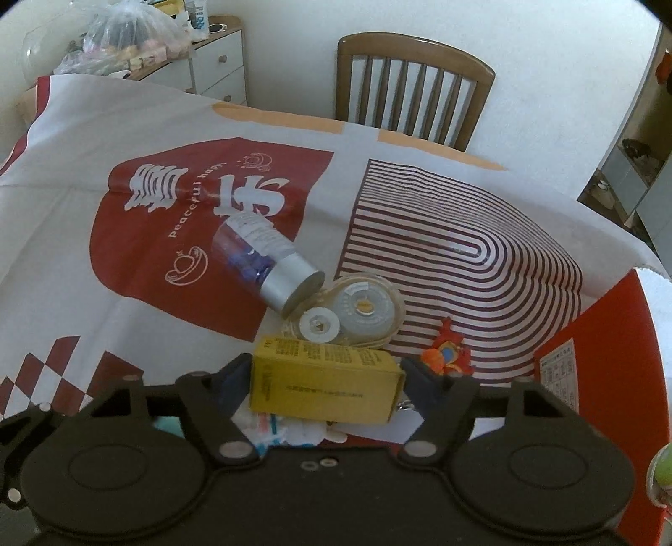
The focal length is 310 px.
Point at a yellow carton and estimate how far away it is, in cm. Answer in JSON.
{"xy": [326, 384], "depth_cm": 12.5}
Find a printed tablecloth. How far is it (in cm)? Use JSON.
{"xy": [126, 126], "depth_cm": 32.9}
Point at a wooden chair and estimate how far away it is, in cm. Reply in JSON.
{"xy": [417, 46], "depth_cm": 64.9}
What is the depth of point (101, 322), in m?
0.18
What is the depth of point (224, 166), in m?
0.26
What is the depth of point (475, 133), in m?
0.85
